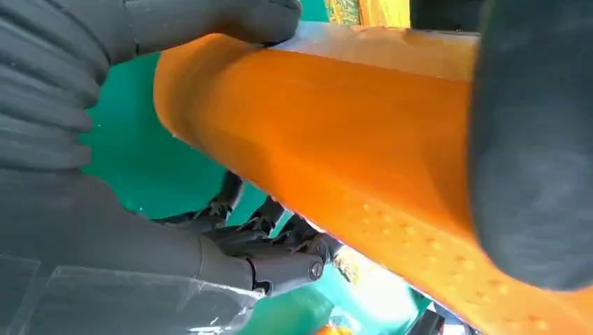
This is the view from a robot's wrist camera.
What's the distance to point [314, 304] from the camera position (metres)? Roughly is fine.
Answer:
~0.41 m
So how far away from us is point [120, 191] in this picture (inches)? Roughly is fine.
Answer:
~8 in
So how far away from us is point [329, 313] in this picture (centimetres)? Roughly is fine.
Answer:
~44 cm
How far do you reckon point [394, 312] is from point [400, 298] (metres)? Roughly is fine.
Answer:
~0.03 m
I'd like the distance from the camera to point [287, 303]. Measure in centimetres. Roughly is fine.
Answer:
~37 cm
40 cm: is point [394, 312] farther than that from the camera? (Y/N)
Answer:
Y
